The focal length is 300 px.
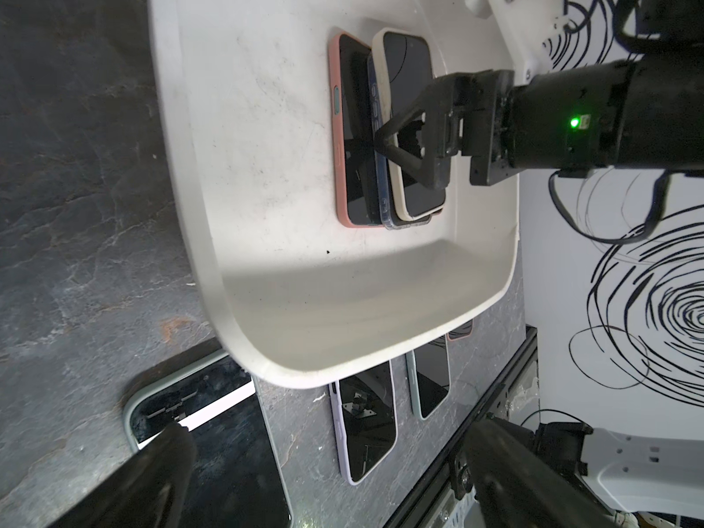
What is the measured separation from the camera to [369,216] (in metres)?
0.271

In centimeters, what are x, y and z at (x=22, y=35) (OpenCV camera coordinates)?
(-14.6, -9.5, 12.0)

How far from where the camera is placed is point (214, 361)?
0.176m

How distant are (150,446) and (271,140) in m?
0.187

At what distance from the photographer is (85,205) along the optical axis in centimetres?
13.7

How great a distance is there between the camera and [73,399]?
0.135 meters

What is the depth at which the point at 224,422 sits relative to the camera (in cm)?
18.2

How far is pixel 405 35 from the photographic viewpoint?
27.2cm

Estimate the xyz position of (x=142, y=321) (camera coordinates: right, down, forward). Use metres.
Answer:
(-0.118, 0.030, 0.156)

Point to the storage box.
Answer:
[319, 319]

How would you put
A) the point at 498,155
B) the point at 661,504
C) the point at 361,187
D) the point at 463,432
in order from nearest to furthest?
the point at 498,155 < the point at 361,187 < the point at 661,504 < the point at 463,432

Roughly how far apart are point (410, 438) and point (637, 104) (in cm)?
33.4

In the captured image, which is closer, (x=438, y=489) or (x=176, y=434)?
(x=176, y=434)

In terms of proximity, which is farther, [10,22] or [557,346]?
[557,346]

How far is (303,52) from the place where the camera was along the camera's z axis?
228mm

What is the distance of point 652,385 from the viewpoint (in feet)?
1.911

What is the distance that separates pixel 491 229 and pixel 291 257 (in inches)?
9.83

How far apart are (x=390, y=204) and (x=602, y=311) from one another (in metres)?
0.565
